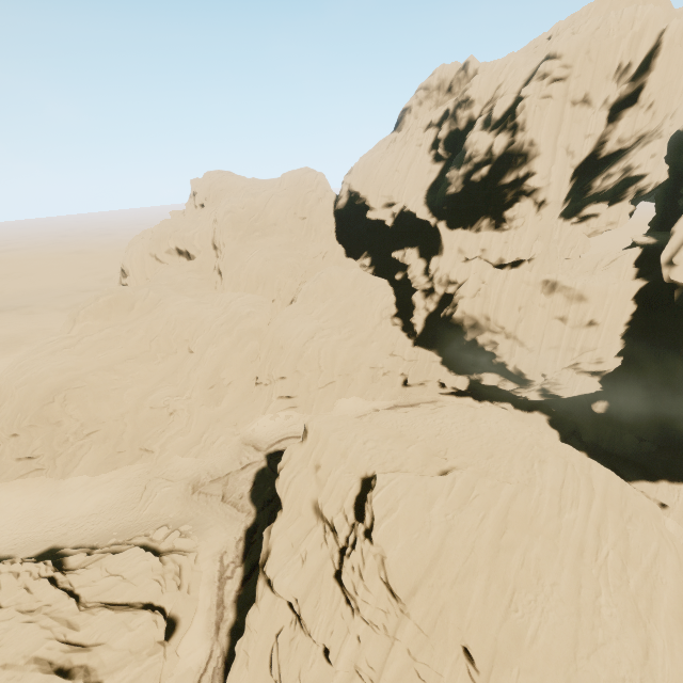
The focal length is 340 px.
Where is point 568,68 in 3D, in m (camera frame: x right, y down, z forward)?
(20.63, -24.80, 31.06)

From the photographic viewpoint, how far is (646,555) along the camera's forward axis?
2102 cm

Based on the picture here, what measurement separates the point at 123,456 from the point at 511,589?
37.9m

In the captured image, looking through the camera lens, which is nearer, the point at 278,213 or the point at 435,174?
the point at 435,174

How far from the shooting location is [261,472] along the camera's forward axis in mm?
35531

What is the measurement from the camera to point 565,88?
31344 millimetres

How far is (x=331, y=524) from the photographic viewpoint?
65.5 feet

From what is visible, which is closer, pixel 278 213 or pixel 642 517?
pixel 642 517

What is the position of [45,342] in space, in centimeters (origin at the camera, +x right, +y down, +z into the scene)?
(-3268, 6, 3769)

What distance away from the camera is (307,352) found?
138 ft

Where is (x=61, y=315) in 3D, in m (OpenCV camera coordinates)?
(-59.47, -5.55, 72.50)

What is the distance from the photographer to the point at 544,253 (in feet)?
128

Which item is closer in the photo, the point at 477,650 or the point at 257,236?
the point at 477,650

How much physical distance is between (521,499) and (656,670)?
8179mm

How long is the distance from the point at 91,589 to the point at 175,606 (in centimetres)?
606

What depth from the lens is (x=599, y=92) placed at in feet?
102

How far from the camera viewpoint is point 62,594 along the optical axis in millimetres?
17062

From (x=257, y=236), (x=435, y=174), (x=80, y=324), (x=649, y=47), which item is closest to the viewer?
(x=649, y=47)

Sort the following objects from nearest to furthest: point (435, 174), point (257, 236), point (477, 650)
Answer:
point (477, 650), point (435, 174), point (257, 236)

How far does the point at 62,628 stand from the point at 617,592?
89.8 feet

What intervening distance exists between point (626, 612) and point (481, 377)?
26.3 metres

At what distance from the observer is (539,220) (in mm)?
38031

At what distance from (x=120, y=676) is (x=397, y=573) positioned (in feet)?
40.2
